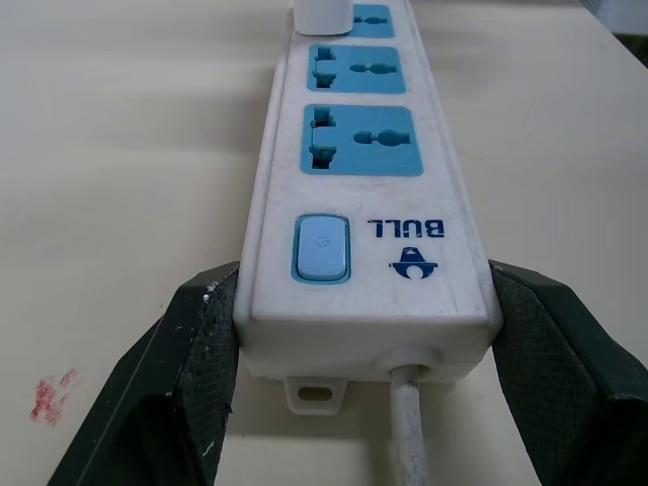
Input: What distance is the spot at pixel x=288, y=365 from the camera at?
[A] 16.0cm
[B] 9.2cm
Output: B
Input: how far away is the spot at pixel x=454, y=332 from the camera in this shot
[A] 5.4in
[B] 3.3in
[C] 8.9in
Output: B
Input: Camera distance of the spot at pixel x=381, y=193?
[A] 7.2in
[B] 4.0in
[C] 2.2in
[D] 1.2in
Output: B
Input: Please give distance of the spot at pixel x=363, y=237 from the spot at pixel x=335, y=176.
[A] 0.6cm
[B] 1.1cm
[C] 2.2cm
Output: C
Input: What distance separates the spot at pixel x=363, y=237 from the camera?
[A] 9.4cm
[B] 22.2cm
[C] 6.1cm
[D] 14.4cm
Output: A
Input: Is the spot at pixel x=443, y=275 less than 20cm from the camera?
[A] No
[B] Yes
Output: B
